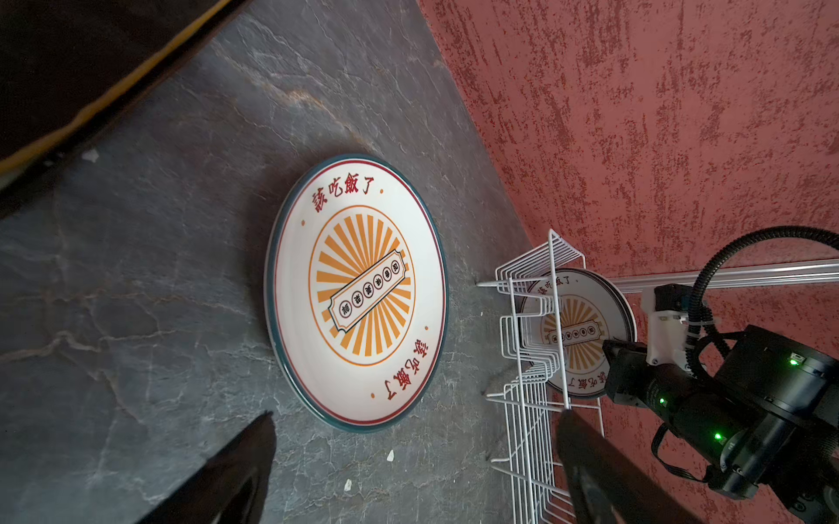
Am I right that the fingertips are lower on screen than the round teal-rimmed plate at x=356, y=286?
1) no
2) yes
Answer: 2
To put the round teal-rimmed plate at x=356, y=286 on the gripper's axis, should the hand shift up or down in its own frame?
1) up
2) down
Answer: 2
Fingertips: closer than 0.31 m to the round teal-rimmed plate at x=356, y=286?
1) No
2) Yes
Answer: 2
